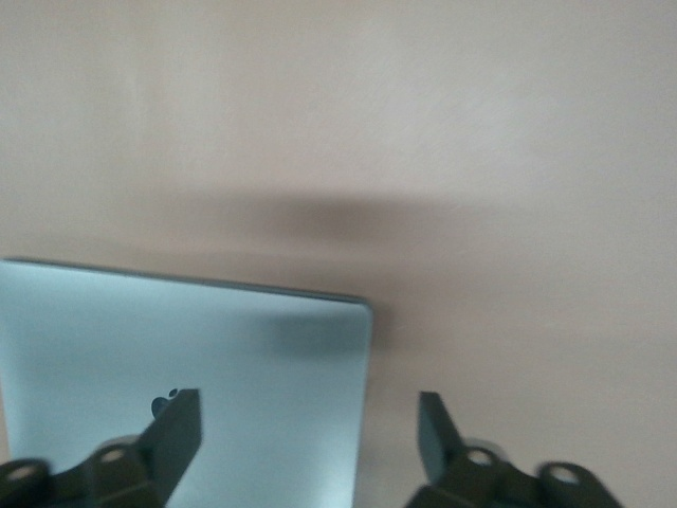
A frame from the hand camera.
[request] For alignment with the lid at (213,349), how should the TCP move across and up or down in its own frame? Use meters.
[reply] left 0.086 meters, down 0.030 meters
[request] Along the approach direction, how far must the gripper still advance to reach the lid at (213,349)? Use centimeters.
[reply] approx. 14.9 centimeters
